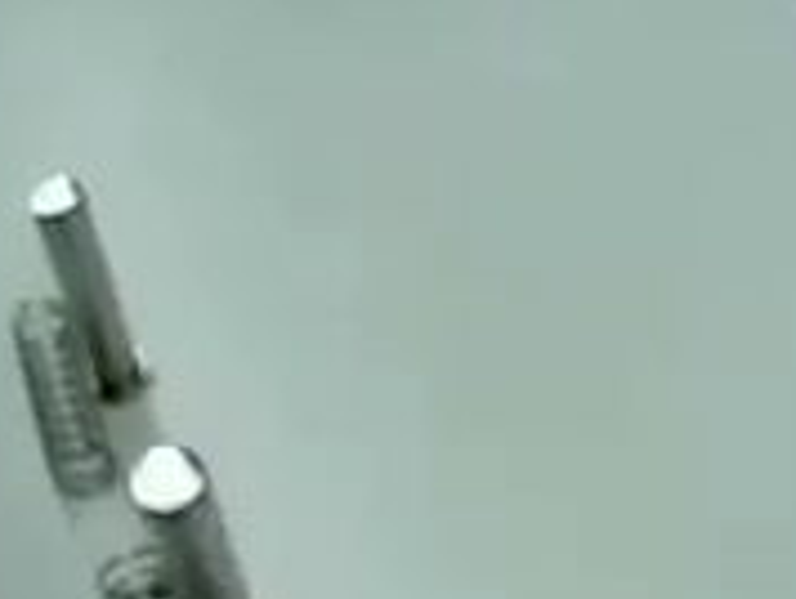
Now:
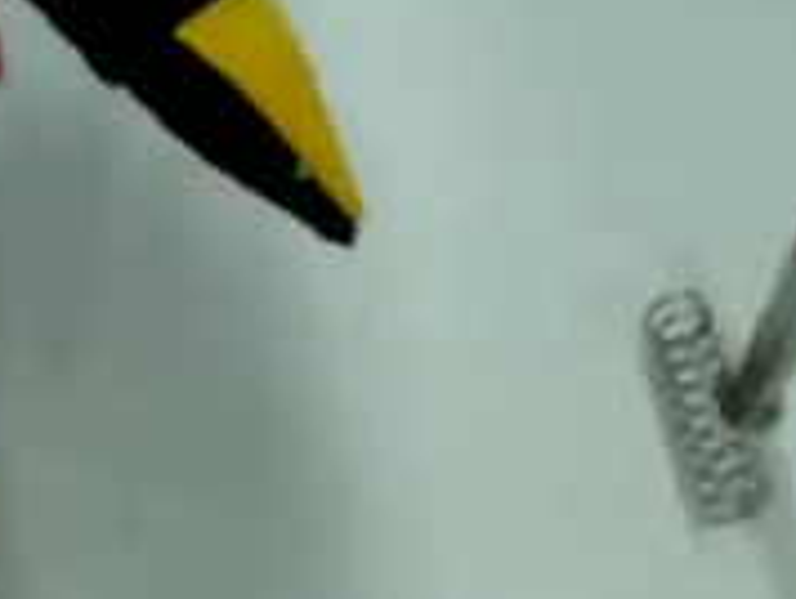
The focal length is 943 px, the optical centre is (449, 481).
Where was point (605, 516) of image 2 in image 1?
[1, 520]
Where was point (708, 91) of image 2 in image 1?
[129, 108]
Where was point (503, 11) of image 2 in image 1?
out of view
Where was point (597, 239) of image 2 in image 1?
[6, 281]
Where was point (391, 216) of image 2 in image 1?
out of view
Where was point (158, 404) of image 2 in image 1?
out of view
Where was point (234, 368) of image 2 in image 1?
out of view
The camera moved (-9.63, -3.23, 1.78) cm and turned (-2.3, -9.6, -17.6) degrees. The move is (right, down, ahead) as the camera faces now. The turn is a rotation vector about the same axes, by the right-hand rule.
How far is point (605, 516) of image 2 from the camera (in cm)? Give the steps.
In image 1: (1, 520)
Lens distortion: too large to triangulate
Depth by eye ≈ 19.2 cm
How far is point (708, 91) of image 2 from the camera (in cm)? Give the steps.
In image 1: (129, 108)
Lens distortion: too large to triangulate
Depth by eye ≈ 27.1 cm
